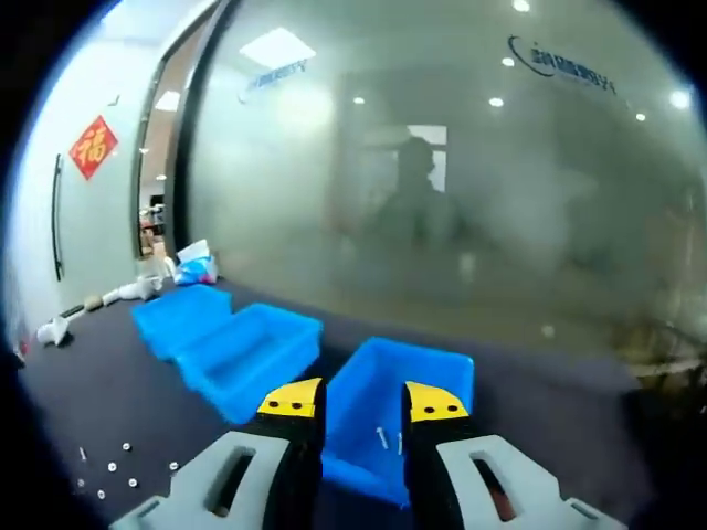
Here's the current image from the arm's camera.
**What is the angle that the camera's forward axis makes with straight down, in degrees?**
76

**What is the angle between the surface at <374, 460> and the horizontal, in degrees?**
1

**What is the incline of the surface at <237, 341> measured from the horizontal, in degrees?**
74

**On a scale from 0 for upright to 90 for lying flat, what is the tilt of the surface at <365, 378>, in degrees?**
23

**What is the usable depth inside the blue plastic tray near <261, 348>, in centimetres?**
5

